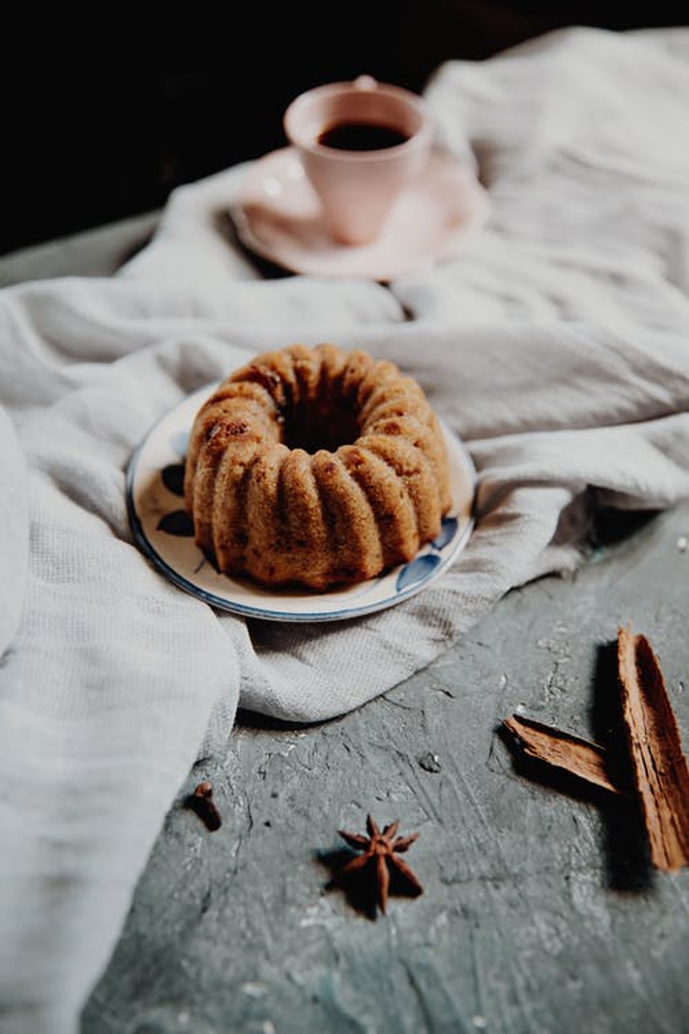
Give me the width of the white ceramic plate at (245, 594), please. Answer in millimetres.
Maybe 141 mm.
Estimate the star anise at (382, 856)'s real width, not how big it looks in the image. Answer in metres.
It measures about 0.032 m.
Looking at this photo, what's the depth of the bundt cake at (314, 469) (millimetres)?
The camera is 615 mm from the bundt cake at (314, 469).
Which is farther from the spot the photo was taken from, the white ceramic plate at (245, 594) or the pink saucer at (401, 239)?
Looks like the pink saucer.
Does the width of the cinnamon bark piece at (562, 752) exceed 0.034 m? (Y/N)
N.
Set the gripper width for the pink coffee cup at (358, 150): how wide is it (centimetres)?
roughly 7.6 cm
